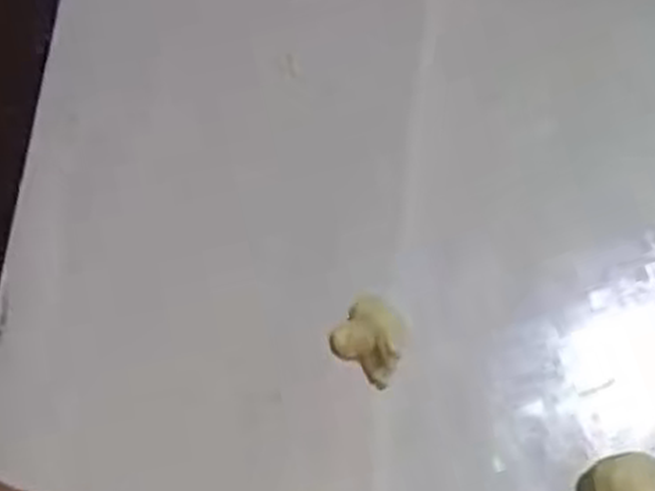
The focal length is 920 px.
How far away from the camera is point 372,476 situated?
0.428m

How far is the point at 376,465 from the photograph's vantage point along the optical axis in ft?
1.409

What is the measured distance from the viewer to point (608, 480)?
0.395 meters

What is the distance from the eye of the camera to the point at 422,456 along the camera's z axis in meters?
0.430

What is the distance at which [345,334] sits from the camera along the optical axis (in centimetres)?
43.5

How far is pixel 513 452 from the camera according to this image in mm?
431

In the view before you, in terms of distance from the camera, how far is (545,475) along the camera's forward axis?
0.427 meters

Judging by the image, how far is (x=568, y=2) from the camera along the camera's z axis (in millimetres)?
494
